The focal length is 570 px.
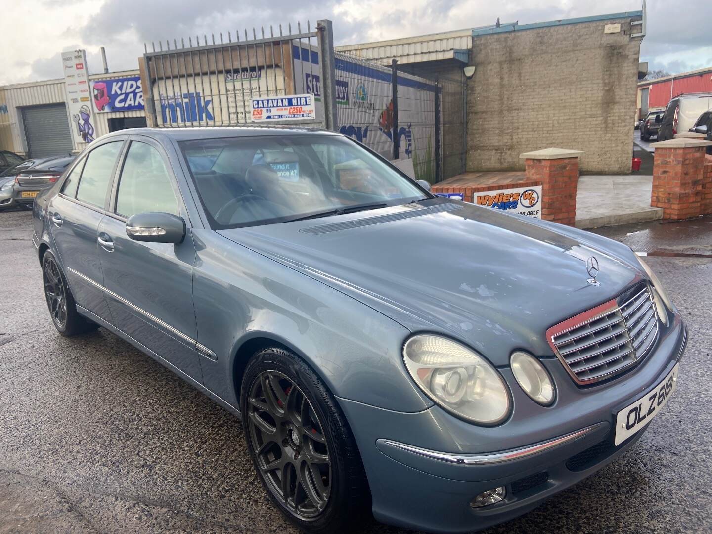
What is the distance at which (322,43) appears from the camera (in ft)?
23.0

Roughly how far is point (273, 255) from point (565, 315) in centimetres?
117

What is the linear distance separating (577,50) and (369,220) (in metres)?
14.6

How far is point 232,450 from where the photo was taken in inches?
114

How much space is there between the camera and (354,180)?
3463 mm

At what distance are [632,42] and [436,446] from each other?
15.8 meters

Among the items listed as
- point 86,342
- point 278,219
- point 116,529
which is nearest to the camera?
point 116,529

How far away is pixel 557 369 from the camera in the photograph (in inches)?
75.4

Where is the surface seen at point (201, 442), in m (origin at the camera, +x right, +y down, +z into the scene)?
(-0.81, 0.92, 2.97)

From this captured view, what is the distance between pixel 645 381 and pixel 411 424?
96cm

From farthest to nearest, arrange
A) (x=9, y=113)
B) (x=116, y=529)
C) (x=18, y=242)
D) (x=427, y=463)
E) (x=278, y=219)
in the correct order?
(x=9, y=113) → (x=18, y=242) → (x=278, y=219) → (x=116, y=529) → (x=427, y=463)

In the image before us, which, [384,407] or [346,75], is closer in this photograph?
[384,407]

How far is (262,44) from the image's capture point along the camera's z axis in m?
7.60

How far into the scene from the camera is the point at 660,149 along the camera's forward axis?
8.32 m

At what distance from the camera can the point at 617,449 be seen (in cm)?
206

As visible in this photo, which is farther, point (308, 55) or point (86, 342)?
point (308, 55)

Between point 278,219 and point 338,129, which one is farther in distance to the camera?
point 338,129

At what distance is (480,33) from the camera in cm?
1602

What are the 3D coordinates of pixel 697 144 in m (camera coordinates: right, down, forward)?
(4.84, -1.74, 8.07)

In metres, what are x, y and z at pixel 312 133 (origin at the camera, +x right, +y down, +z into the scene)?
(-0.28, -0.86, 3.66)

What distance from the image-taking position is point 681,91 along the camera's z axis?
146 feet

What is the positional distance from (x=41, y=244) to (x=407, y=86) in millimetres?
8594

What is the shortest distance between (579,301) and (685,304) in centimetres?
315
